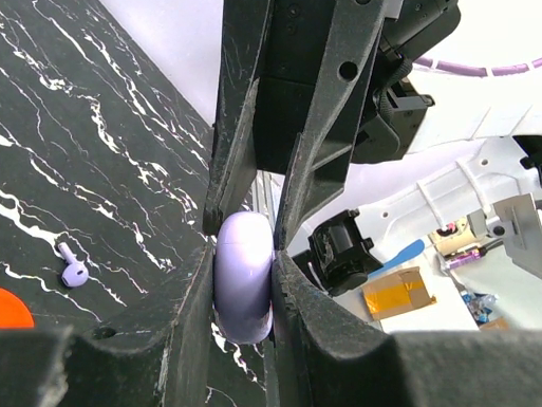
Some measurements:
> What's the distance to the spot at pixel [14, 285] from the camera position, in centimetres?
23.8 centimetres
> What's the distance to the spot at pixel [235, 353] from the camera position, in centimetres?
41.1 centimetres
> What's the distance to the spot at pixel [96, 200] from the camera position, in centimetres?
34.2 centimetres
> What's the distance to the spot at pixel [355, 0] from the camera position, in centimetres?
17.9 centimetres
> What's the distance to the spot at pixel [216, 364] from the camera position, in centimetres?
37.6 centimetres
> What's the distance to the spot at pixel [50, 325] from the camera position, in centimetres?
24.6 centimetres
